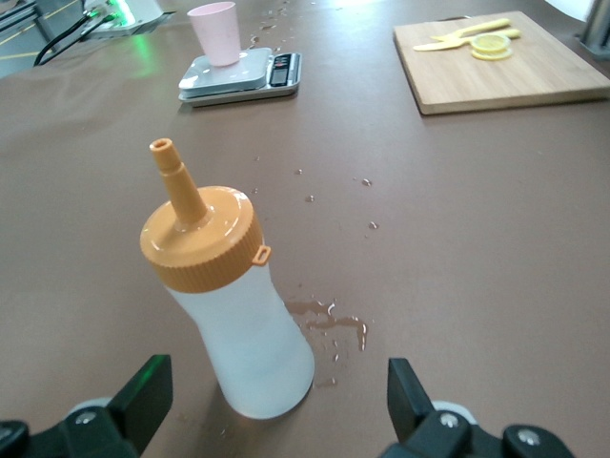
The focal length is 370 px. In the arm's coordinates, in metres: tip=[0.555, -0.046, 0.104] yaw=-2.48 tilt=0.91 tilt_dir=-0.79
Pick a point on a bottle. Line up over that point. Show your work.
Bottle: pixel (233, 316)
Going straight down, the gripper lands at: (315, 437)
Gap right in the picture: about -0.024 m
Gap up in the picture: about 0.024 m
Picture right, in the arm's axes = (cos(yaw), sin(yaw)) = (cos(-2.48), sin(-2.48)) = (-0.789, -0.614)
Picture up, in the arm's axes = (-sin(yaw), cos(yaw)) = (0.614, -0.789)
Move = gap right * picture right + gap up * picture up = -0.024 * (-0.789, -0.614) + 0.024 * (0.614, -0.789) = (0.034, -0.004) m
Goal = tip + move = (0.555, -0.046) + (0.034, -0.004) = (0.589, -0.050) m
Distance to move = sqrt(0.034^2 + (-0.004)^2) = 0.034 m
Lined up before moving (within 0.02 m)? 0.034 >= 0.02, so no
